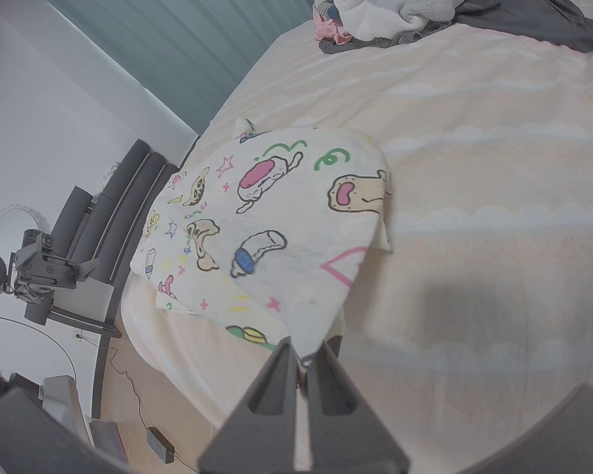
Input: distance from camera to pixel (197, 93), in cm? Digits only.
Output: 149.4
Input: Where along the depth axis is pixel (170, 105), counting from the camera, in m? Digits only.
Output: 1.563
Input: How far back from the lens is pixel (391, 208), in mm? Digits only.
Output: 128
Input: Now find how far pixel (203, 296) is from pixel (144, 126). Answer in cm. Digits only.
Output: 211.4
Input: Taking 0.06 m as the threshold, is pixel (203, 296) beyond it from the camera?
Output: yes
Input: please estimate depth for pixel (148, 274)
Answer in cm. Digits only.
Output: 18.5
